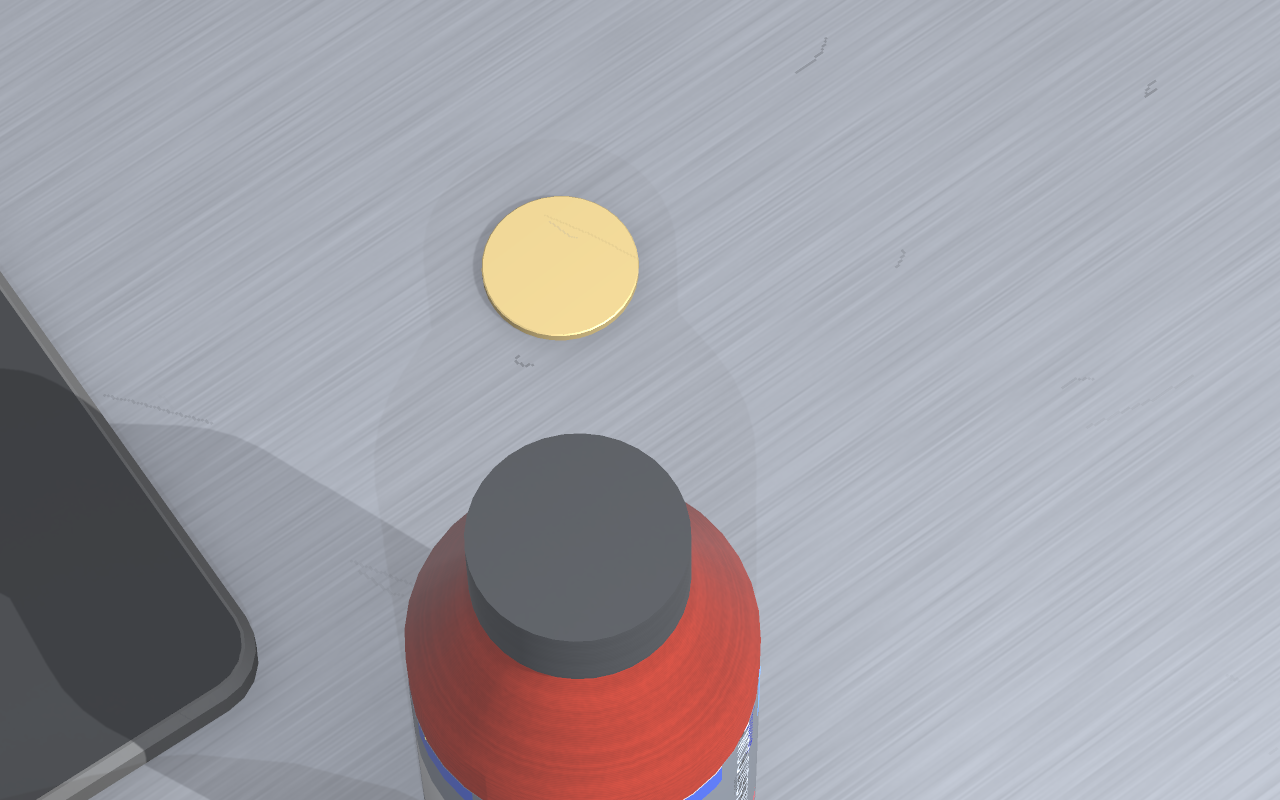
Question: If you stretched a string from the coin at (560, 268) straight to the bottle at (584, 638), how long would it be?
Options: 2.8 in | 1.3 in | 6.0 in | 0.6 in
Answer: 6.0 in

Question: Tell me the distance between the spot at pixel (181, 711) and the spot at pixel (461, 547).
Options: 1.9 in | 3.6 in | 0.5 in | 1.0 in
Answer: 3.6 in

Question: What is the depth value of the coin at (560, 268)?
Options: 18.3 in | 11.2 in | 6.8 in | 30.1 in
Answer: 30.1 in

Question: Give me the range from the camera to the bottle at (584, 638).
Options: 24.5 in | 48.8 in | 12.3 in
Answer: 24.5 in

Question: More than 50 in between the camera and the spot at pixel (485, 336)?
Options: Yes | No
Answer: No

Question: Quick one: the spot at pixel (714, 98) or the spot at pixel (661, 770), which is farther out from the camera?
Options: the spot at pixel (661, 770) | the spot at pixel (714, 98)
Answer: the spot at pixel (714, 98)

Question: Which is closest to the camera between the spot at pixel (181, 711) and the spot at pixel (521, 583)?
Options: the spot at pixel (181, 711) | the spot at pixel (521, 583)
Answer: the spot at pixel (521, 583)

